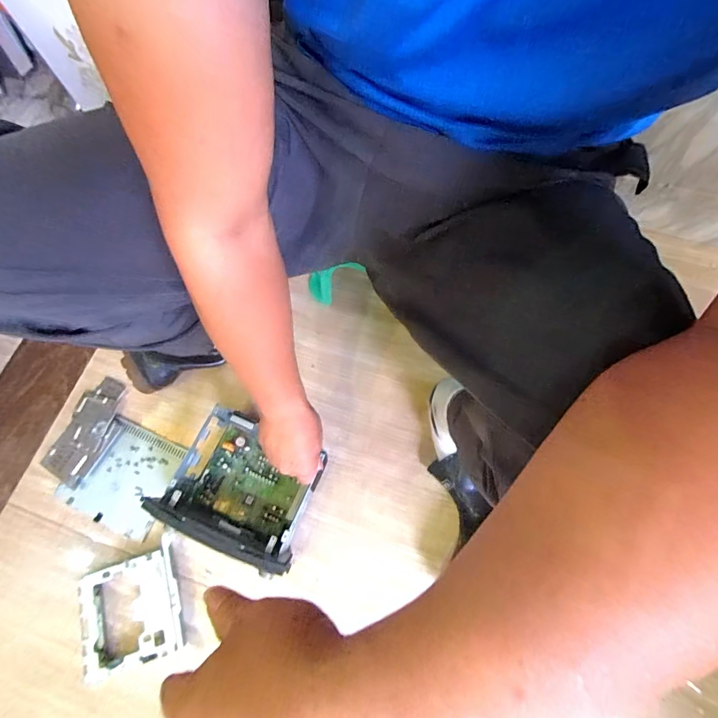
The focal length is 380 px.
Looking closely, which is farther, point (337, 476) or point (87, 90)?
point (87, 90)

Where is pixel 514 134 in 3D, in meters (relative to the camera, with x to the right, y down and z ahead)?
(0.123, -0.177, 0.302)

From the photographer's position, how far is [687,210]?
2.232 feet

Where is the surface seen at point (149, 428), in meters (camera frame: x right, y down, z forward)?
(-0.366, 0.122, 0.671)

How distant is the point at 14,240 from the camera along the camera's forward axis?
0.887 feet

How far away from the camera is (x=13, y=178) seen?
0.269 meters

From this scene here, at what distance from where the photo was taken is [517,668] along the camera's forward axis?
118 mm

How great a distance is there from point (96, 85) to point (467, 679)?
3.119ft

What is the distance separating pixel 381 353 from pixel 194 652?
54.0 centimetres

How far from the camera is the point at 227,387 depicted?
691mm

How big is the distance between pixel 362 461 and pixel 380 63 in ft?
1.763

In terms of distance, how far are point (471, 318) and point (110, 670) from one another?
0.683 meters

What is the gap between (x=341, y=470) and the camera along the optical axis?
0.639 meters

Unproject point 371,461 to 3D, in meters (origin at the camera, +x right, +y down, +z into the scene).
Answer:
(0.021, 0.171, 0.641)

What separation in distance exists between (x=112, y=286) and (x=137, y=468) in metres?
0.442

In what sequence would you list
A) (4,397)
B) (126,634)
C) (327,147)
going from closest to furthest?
1. (327,147)
2. (126,634)
3. (4,397)

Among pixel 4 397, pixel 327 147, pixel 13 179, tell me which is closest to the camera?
pixel 13 179

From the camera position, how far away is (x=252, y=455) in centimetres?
63.3

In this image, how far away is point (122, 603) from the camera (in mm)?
588

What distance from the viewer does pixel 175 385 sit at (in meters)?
0.693

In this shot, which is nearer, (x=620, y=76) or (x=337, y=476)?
(x=620, y=76)

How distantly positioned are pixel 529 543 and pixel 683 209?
82.3 cm

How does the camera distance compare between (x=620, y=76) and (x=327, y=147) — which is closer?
(x=620, y=76)
